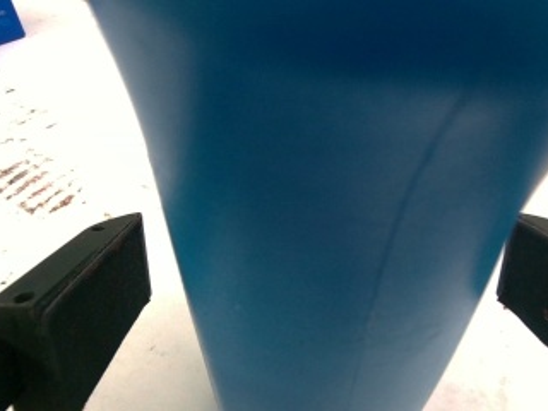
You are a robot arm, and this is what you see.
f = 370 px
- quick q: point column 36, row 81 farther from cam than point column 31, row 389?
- yes
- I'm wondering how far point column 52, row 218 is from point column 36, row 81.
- approx. 19 centimetres
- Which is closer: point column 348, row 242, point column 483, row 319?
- point column 348, row 242
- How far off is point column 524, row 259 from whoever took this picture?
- approx. 8 centimetres
